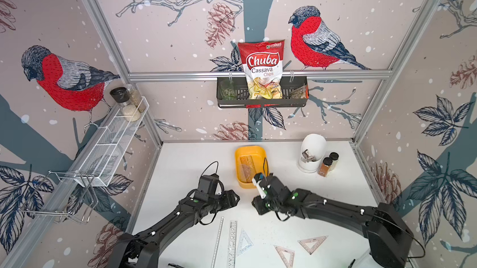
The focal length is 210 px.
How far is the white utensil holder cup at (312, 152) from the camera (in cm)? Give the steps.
Edge pixels: (310, 172), (315, 133)
Physical size ≈ 19.9 cm
Size in pixels = √((315 - 310)² + (172 - 133)²) = 39 px
Depth = focal length × physical size / size in pixels = 210 × 19.9 / 39 = 107.2 cm
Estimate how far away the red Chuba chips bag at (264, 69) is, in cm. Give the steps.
Edge pixels: (244, 69), (283, 69)
Physical size ≈ 16.0 cm
Size in pixels = 283 - 244 = 39 px
Depth = focal length × physical size / size in pixels = 210 × 16.0 / 39 = 86.2 cm
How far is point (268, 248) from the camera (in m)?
0.842
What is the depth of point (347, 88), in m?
1.052
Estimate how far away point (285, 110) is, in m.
1.148
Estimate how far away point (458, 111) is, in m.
0.665
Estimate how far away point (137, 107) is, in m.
0.860
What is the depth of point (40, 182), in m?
0.581
